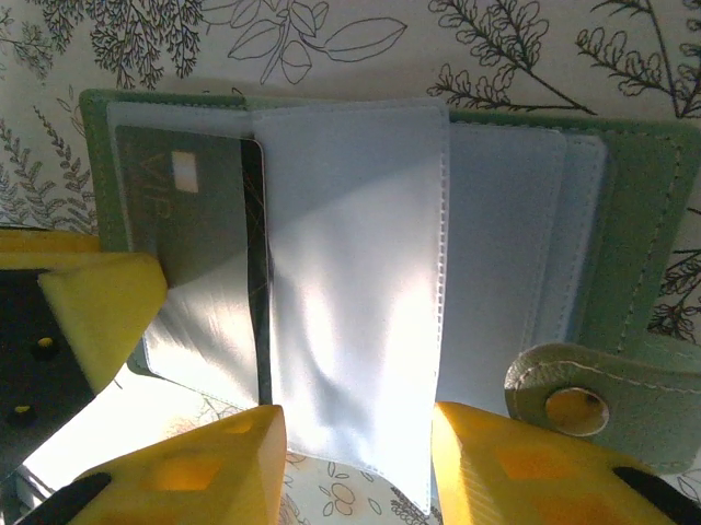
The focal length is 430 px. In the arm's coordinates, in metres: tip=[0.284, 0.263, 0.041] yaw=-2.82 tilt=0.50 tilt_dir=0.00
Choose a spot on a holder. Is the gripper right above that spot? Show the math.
Holder: at (646, 219)
Where the gripper would land: (390, 385)
Offset right in the image: about 0.049 m
Offset up in the image: about 0.045 m
Image right, in the arm's axes = (cos(yaw), sin(yaw)) = (cos(-2.82), sin(-2.82)) = (-0.949, -0.316)
Image up, in the arm's axes = (-sin(yaw), cos(yaw)) = (0.316, -0.949)
Move = offset right * image right + offset up * image up = 0.049 * (-0.949, -0.316) + 0.045 * (0.316, -0.949) = (-0.032, -0.058) m
New position = tip + move = (0.284, 0.263) + (-0.032, -0.058) = (0.252, 0.205) m
Length of the move = sqrt((-0.032)^2 + (-0.058)^2) = 0.066 m
Lined up (within 0.02 m)? 0.066 >= 0.02, so no
